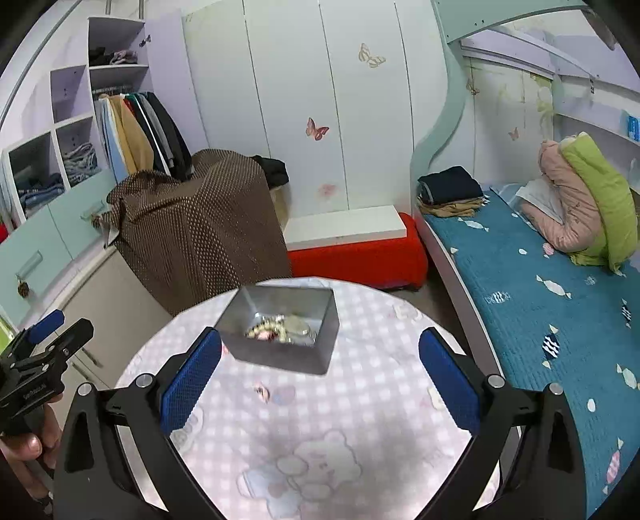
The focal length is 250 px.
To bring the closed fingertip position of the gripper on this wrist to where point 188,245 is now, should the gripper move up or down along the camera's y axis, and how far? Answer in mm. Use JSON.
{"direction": "up", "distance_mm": 84}

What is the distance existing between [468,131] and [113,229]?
70.14 inches

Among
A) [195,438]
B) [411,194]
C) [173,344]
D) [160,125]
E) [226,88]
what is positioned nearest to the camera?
[195,438]

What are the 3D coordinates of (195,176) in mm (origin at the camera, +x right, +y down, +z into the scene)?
(-627, -423, 1081)

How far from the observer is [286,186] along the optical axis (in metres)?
1.371

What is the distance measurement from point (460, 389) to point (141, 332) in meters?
1.100

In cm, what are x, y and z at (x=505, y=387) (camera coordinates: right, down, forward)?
(6.1, 4.2, 5.6)

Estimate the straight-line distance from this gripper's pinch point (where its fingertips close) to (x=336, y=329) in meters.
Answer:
0.214

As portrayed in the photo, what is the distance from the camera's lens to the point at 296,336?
348mm

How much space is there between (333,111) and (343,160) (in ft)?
0.918

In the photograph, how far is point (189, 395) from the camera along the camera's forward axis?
0.236 ft

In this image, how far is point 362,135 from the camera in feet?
3.872

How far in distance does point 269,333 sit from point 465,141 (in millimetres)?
1417

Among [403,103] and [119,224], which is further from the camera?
[403,103]

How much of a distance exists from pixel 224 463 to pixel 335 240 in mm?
1073

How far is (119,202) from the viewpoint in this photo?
0.704 m

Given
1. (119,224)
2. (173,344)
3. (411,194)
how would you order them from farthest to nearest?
(411,194), (119,224), (173,344)

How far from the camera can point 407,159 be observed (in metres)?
1.229

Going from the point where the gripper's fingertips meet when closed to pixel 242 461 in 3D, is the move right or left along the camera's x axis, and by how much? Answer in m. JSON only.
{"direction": "left", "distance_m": 0.088}

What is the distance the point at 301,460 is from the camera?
19.9 cm

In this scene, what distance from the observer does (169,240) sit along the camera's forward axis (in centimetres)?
71.0

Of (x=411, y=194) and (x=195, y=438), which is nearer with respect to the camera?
(x=195, y=438)

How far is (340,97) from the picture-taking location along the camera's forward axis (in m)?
1.068

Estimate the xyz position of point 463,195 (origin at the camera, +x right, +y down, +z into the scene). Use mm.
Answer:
(703, -322, 1035)

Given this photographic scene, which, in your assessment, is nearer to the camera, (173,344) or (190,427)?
(190,427)

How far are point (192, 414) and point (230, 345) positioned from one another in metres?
0.119

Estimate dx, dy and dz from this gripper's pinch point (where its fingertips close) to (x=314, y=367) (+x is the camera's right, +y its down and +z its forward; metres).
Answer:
(-0.008, 0.090, 0.147)
